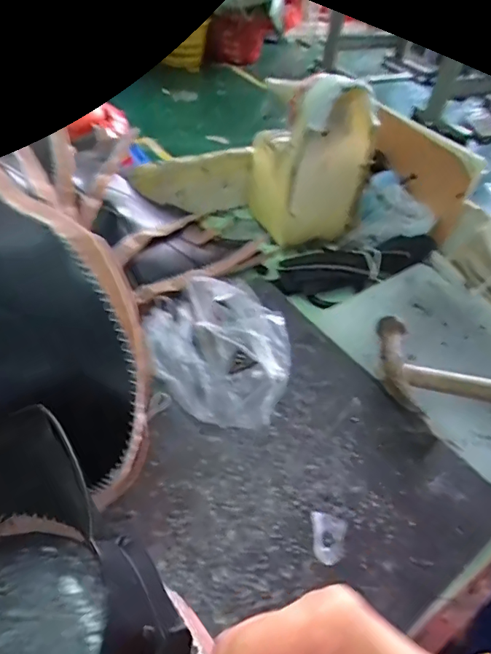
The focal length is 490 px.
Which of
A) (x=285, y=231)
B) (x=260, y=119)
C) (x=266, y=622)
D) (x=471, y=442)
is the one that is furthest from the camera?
(x=260, y=119)

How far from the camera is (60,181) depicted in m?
0.44

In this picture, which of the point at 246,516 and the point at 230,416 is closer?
the point at 246,516

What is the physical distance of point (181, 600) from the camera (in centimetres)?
30.2

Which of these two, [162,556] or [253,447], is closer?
[162,556]

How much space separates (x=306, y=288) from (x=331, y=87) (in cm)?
21.9

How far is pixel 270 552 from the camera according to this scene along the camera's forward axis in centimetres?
34.2

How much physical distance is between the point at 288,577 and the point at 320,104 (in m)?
0.46

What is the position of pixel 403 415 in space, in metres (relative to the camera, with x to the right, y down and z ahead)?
(0.141, 0.079, 0.433)

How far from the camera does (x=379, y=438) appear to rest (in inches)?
16.61

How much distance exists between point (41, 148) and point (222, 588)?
1.312ft

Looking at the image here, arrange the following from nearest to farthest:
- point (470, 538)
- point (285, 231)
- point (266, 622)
point (266, 622), point (470, 538), point (285, 231)

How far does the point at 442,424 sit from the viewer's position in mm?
432

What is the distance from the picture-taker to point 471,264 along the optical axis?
57.3 centimetres

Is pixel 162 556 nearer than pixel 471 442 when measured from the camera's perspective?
Yes

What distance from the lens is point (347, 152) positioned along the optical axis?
575 millimetres

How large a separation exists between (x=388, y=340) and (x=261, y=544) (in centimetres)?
23.9

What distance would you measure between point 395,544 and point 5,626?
265 mm

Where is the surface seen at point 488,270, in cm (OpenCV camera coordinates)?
(28.0, -6.5, 56.0)

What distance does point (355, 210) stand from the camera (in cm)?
63.0

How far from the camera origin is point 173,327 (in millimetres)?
436

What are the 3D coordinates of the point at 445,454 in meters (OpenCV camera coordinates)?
(0.171, 0.109, 0.415)
